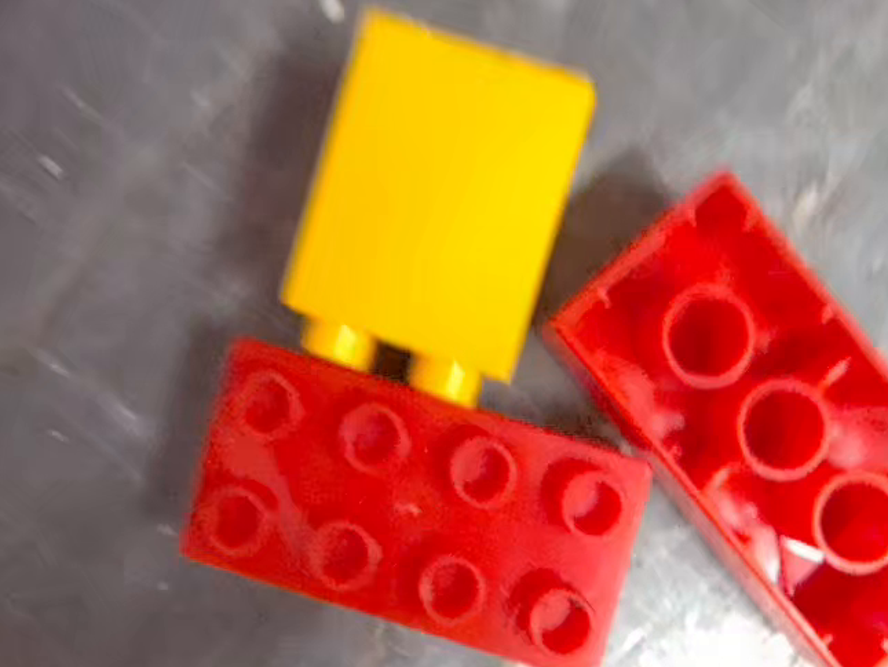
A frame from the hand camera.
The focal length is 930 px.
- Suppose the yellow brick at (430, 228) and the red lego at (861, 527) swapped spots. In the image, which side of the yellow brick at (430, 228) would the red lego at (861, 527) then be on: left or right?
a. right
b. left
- b.
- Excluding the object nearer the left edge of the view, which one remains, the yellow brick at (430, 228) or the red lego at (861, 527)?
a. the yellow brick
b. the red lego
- b.
